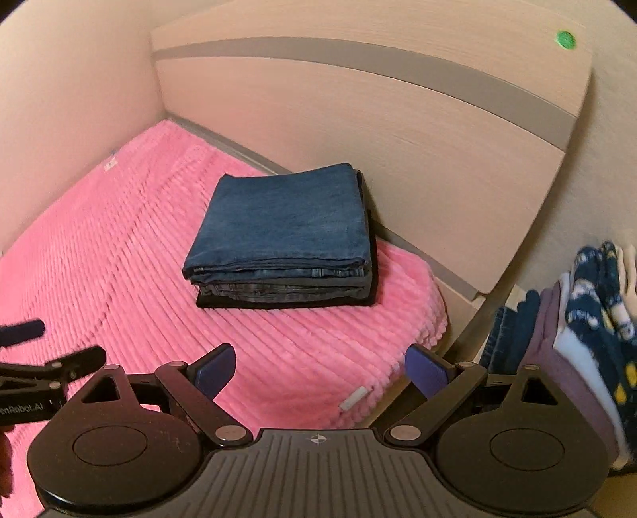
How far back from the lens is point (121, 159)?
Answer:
102.7 cm
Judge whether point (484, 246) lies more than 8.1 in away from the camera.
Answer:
yes
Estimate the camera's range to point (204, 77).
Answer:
79.5 cm
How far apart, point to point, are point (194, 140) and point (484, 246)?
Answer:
104.2 cm
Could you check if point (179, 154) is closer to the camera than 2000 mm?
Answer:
yes
